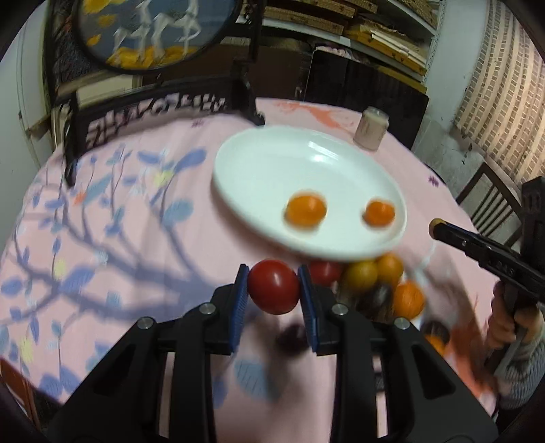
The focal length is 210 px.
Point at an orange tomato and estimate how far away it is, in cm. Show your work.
Position in the image: (307, 210)
Edges: (286, 208), (326, 213)
Apparent span = √((326 - 286)² + (213 - 208)²) = 40 px
Real span ≈ 4.1 cm
Distance = focal length · real span / apparent span = 210 · 4.1 / 40 = 21.5 cm
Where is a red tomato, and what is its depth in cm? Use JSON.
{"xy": [273, 285], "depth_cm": 10.5}
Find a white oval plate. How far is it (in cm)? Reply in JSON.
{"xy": [265, 165], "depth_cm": 29.0}
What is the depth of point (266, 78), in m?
0.928
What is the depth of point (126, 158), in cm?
25.4
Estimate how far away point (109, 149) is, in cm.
26.4
